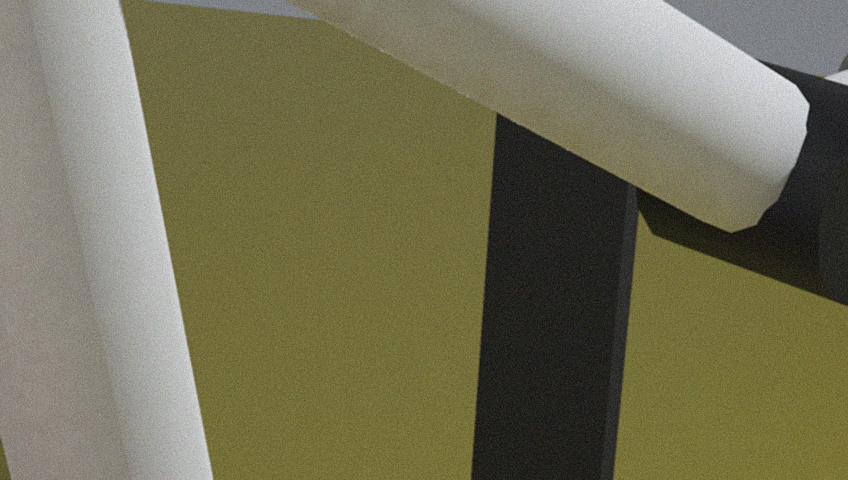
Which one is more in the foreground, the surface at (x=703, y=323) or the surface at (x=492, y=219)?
surface at (x=492, y=219)
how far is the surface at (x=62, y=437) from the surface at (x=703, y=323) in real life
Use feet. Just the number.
9.7
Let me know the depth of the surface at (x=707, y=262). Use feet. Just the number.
12.4
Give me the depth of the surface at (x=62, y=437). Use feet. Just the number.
1.9
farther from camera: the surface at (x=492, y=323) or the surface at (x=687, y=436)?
surface at (x=687, y=436)
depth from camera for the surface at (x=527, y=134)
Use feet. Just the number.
6.4
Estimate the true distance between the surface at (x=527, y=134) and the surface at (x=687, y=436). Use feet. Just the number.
4.0
